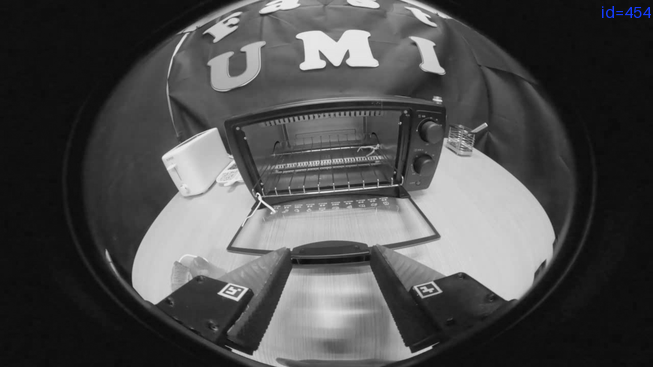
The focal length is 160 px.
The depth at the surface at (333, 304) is 14.2 cm.
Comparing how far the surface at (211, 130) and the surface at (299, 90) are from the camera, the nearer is the surface at (211, 130).
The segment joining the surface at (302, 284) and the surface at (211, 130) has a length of 50.6 cm.
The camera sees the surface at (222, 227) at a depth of 25.3 cm.
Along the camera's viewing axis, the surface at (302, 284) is 16.9 cm out.
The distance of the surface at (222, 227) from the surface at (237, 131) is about 20.2 cm.
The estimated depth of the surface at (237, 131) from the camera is 20.1 cm.
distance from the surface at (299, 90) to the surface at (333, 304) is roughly 76.9 cm
